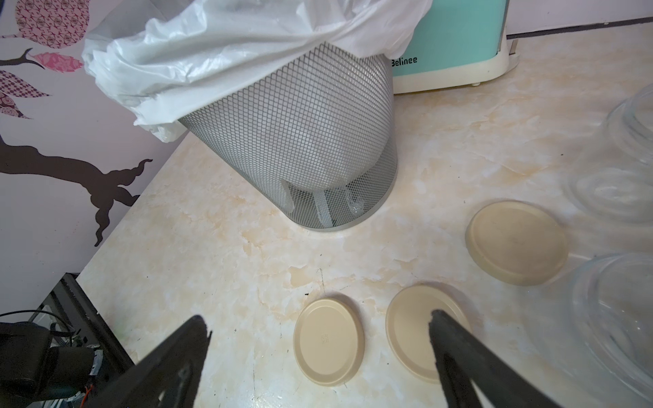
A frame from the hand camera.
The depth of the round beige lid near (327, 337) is 0.277 meters.
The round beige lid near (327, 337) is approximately 0.089 meters in width.
